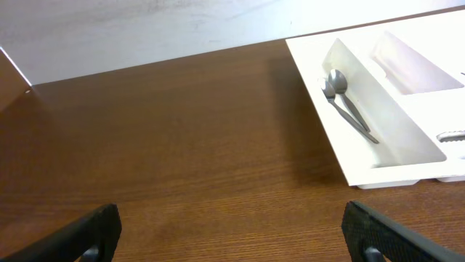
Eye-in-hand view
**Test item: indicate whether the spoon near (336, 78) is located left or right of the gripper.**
right

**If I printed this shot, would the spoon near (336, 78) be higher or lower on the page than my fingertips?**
higher

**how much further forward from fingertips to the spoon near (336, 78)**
approx. 29.9 cm

